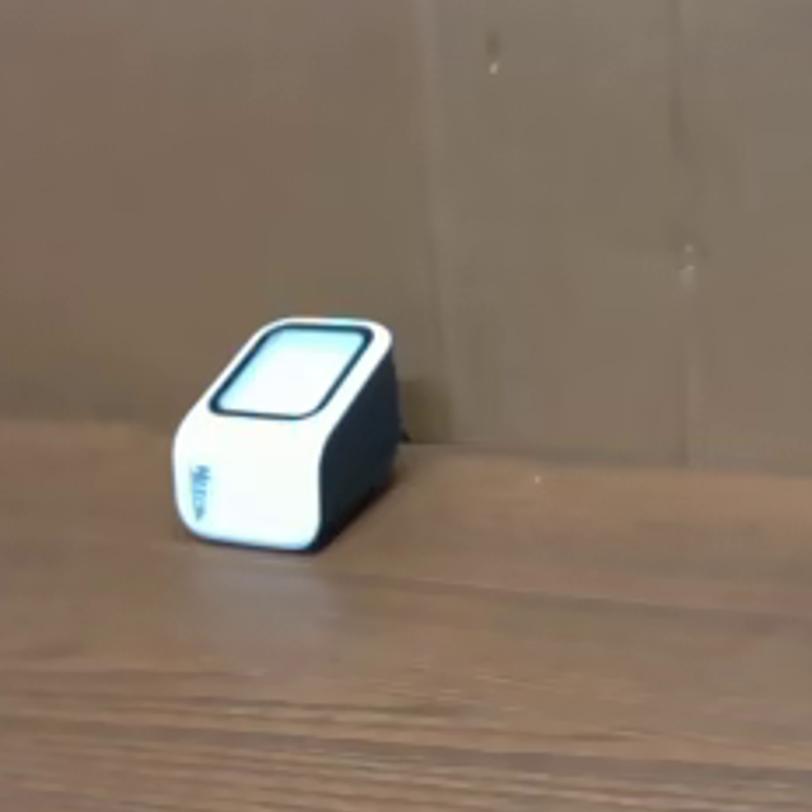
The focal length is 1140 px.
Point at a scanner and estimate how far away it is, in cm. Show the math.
Location: (285, 432)
Edge pixels: (176, 435), (404, 435)
Apparent size = 404 − 176 = 228 px
Physical size ≈ 12.6 cm
Distance = focal length × physical size / apparent size = 1140 × 12.6 / 228 = 63.0 cm
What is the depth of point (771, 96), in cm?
56.3
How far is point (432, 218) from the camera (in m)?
0.658
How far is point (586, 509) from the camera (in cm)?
61.3
